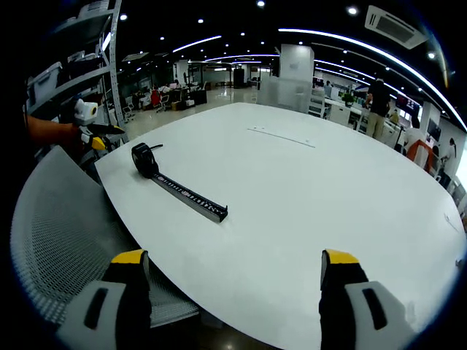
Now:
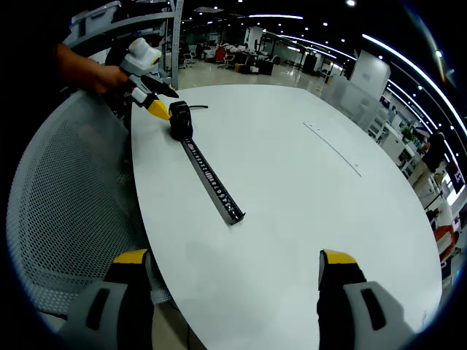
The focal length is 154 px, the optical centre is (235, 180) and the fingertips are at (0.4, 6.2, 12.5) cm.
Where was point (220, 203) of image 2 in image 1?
[203, 209]
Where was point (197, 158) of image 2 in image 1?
[170, 185]
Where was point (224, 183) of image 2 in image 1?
[200, 194]
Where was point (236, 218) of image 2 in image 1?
[221, 214]
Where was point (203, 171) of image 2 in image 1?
[179, 192]
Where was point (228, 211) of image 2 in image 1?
[213, 212]
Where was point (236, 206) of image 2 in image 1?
[217, 205]
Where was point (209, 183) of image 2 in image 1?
[188, 198]
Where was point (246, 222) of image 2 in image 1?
[231, 214]
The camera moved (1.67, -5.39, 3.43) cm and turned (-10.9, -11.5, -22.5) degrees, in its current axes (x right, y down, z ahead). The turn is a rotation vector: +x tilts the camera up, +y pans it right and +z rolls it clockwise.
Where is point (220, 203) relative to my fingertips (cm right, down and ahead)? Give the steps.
Match in image 1: (203, 209)
Lens distortion: small
Corrected for the turn = (203, 209) rotated by (10.9, 11.5, 22.5) degrees = (231, 172)
Disparity in y = 172 - 203 = -31 px
Pixels from centre = 172 - 180 = -8 px
Depth = (focal length * move down - pixels from centre * move ahead) / disparity = (154 * (-5.39) - (-8) * 3.43) / (-31) = (-830.06 - (-27.44)) / (-31) = -802.62 / (-31) = 25.9 cm
Right of the camera = (x - centre x) * depth / focal length = (220 - 235) * 25.9 / 154 = -2.5 cm
Down from the camera = (y - centre y) * depth / focal length = (203 - 180) * 25.9 / 154 = 3.9 cm
From the fingertips = (right, down, depth) - fingertips = (-2.5, 3.9, 25.9) - (0.4, 6.2, 12.5) = (-2.9, -2.3, 13.4) cm
Would the fingertips close on that exact spot? no
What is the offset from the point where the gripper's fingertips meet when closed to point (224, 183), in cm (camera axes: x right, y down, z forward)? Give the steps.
Match in image 1: (200, 194)
Lens distortion: small
Corrected for the turn = (200, 194) rotated by (10.9, 11.5, 22.5) degrees = (234, 157)
Disparity in y = 157 - 183 = -26 px
Pixels from centre = 157 - 180 = -23 px
Depth = (focal length * move down - pixels from centre * move ahead) / disparity = (154 * (-5.39) - (-23) * 3.43) / (-26) = (-830.06 - (-78.89)) / (-26) = -751.17 / (-26) = 28.9 cm
Right of the camera = (x - centre x) * depth / focal length = (224 - 235) * 28.9 / 154 = -2.1 cm
Down from the camera = (y - centre y) * depth / focal length = (183 - 180) * 28.9 / 154 = 0.6 cm
From the fingertips = (right, down, depth) - fingertips = (-2.1, 0.6, 28.9) - (0.4, 6.2, 12.5) = (-2.5, -5.6, 16.4) cm
Would the fingertips close on that exact spot? no
